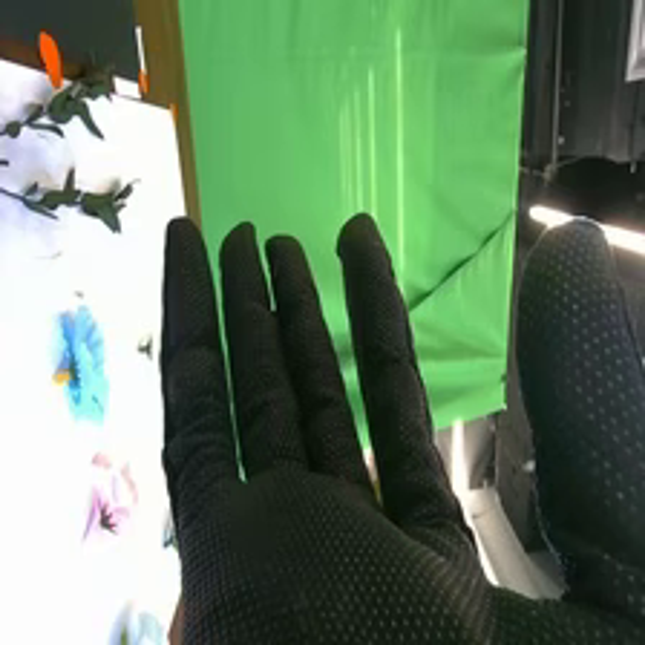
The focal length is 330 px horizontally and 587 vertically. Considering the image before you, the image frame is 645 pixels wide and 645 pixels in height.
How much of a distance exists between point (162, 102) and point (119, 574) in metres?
0.28

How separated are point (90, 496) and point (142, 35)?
0.26 meters

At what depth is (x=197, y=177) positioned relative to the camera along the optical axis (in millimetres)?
504

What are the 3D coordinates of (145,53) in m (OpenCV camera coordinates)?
(-0.187, -0.156, 0.334)

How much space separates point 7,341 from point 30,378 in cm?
1.8

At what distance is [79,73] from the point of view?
0.776 ft

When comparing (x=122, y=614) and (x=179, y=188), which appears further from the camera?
(x=179, y=188)

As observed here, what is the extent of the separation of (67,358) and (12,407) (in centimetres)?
3.8

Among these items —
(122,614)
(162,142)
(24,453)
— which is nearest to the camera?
(24,453)

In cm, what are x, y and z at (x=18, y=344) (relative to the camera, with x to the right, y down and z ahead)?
(-17.6, 0.8, 18.5)

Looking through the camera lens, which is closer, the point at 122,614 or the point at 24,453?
the point at 24,453

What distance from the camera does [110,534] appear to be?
0.25 metres

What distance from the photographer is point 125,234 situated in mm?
283

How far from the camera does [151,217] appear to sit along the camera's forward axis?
12.91 inches

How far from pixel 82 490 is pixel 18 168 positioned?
4.86 inches

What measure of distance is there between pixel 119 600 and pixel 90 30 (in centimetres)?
25.6

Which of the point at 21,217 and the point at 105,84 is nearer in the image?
the point at 21,217

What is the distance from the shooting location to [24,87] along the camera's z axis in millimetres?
193

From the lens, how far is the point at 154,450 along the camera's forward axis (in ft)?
1.03

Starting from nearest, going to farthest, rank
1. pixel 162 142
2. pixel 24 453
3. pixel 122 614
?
1. pixel 24 453
2. pixel 122 614
3. pixel 162 142

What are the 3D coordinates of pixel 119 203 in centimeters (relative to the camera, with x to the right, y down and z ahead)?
(-17.4, -5.6, 27.3)

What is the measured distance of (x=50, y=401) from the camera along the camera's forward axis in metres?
0.20

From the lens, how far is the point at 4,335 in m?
0.18
